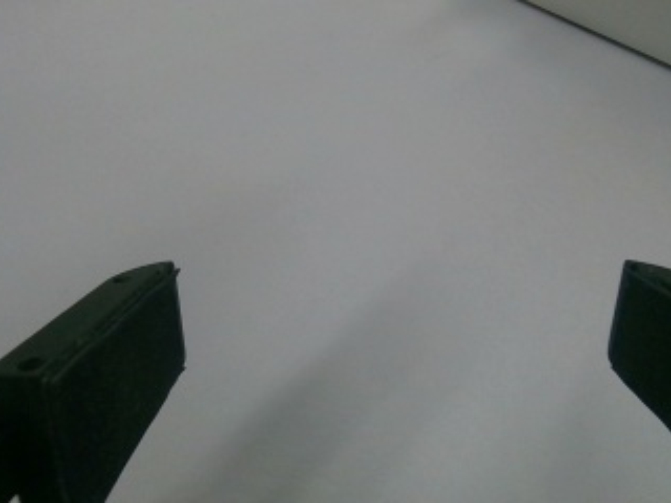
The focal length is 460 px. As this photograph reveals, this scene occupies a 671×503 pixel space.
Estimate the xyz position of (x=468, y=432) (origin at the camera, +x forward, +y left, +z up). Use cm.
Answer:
(14.5, -4.3, -5.9)

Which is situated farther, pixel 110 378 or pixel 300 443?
pixel 300 443

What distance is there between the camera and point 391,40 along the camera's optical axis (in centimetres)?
29.6

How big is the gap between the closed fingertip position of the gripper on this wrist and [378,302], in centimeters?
6.1

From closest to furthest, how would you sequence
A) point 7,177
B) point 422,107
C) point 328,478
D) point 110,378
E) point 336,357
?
1. point 110,378
2. point 328,478
3. point 336,357
4. point 7,177
5. point 422,107

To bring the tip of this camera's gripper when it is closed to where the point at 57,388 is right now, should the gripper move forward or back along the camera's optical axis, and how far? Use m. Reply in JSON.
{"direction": "back", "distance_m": 0.055}

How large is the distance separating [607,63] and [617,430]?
261 mm

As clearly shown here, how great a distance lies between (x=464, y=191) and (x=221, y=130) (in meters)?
0.122

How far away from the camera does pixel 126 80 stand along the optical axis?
245mm

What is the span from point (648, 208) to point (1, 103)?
0.322 metres

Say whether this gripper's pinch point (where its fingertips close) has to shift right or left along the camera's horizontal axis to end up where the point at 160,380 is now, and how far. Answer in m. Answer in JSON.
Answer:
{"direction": "left", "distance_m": 0.045}

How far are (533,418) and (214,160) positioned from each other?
6.65 inches

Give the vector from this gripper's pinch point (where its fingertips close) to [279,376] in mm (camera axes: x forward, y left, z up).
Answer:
(39, 31, -34)

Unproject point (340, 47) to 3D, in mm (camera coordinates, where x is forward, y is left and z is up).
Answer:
(285, -3, 128)

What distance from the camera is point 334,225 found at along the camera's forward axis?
19.5 centimetres

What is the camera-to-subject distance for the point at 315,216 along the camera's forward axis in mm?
196

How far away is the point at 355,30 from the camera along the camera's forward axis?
301 mm

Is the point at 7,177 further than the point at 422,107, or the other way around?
the point at 422,107

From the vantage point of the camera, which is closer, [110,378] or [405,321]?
[110,378]

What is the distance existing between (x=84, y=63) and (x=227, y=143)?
10.4cm

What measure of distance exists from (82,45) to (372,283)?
8.72 inches

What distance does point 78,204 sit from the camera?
190 mm

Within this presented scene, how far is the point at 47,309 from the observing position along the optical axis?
0.524 feet

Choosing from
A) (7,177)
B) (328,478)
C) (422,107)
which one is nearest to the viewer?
(328,478)

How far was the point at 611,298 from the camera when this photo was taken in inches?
7.21

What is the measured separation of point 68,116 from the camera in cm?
22.3

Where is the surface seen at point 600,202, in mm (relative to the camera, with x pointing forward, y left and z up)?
(219, -130, 24)
